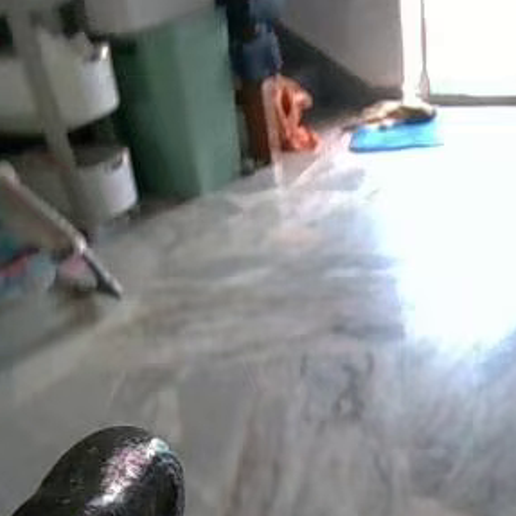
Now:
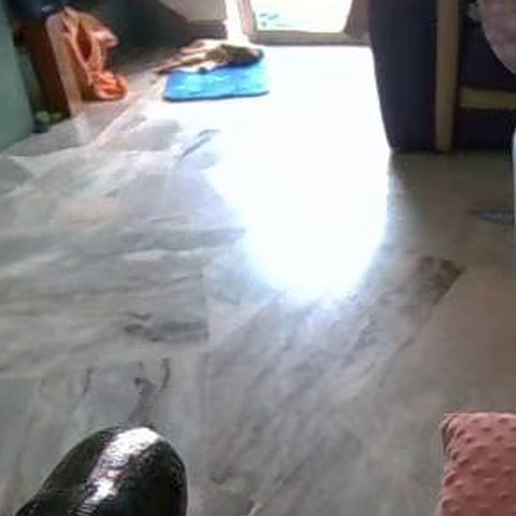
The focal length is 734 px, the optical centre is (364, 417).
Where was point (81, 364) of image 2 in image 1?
[297, 352]
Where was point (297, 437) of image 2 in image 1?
[489, 418]
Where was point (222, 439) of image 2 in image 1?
[422, 416]
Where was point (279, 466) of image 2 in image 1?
[474, 439]
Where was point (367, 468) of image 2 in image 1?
out of view
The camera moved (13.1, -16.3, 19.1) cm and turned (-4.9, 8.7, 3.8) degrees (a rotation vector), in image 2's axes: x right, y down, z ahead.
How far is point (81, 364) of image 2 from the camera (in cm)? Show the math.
In image 1: (297, 352)
Lens distortion: small
Without the rotation = (297, 352) rotated by (4.9, -8.7, -3.8) degrees = (174, 294)
Disparity in x = 174 - 81 = 93 px
Pixels from centre = 174 - 364 = -190 px
Depth = (focal length * move right - pixels from centre * move ahead) / disparity = (734 * 13.1 - (-190) * 19.1) / 93 = (9615.4 - (-3629)) / 93 = 13244.4 / 93 = 142.4 cm
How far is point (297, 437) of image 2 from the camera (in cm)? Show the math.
In image 1: (489, 418)
Lens distortion: small
Without the rotation = (489, 418) rotated by (4.9, -8.7, -3.8) degrees = (374, 351)
Disparity in y = 351 - 437 = -86 px
Pixels from centre = 351 - 417 = -66 px
Depth = (focal length * move down - pixels from centre * move ahead) / disparity = (734 * (-16.3) - (-66) * 19.1) / (-86) = (-11964.2 - (-1260.6)) / (-86) = -10703.6 / (-86) = 124.5 cm
